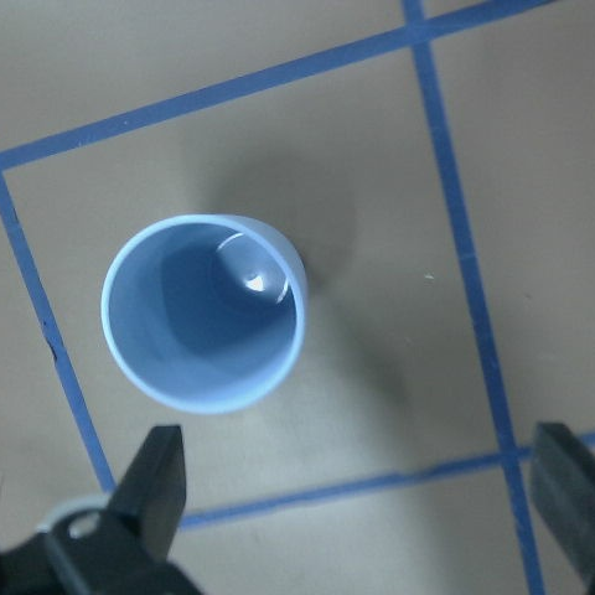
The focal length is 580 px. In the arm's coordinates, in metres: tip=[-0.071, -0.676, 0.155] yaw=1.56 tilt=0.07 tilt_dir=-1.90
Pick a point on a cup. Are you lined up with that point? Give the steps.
Cup: pixel (203, 296)
Where the gripper would land: (362, 310)
Gap right in the image ≈ -0.085 m
Gap up in the image ≈ 0.011 m
Image right, in the arm's axes = (cos(yaw), sin(yaw)) = (cos(1.56), sin(1.56)) = (0.011, 1.000)
Image up, in the arm's axes = (-sin(yaw), cos(yaw)) = (-1.000, 0.011)
Move = gap right * image right + gap up * image up = -0.085 * (0.011, 1.000) + 0.011 * (-1.000, 0.011) = (-0.012, -0.085) m
Goal = tip + move = (-0.071, -0.676) + (-0.012, -0.085) = (-0.083, -0.761) m
Distance to move = sqrt((-0.012)^2 + (-0.085)^2) = 0.086 m
Lined up (within 0.02 m)? 0.086 >= 0.02, so no
